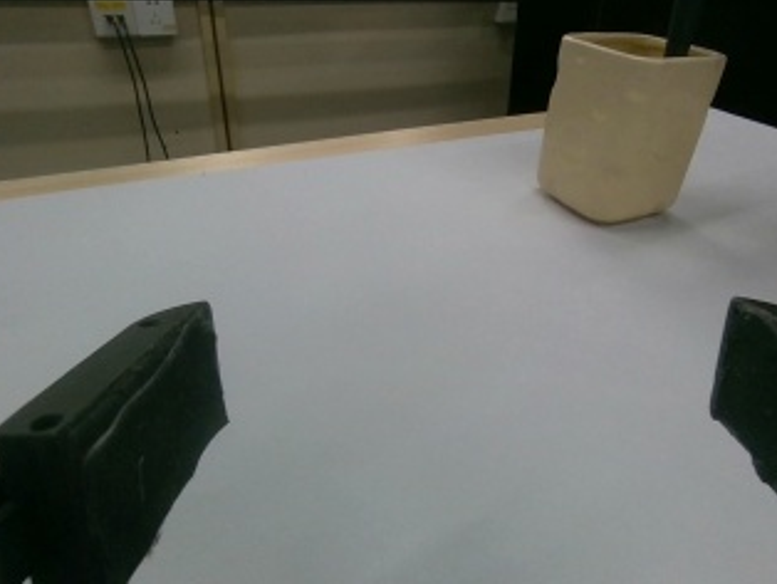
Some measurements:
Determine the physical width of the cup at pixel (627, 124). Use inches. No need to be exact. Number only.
4
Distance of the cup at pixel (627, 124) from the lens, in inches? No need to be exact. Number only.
13
